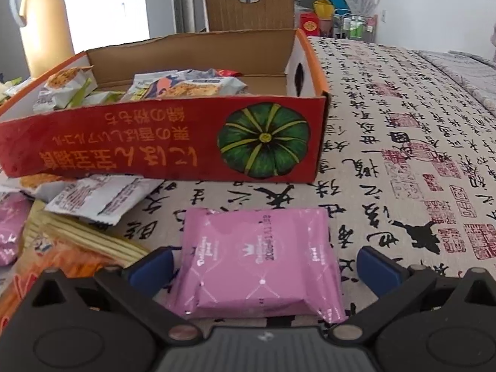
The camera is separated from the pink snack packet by 12 centimetres.
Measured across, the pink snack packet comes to 8 centimetres.
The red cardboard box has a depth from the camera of 18 centimetres.
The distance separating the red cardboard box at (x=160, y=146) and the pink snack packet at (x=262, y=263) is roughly 11 centimetres.
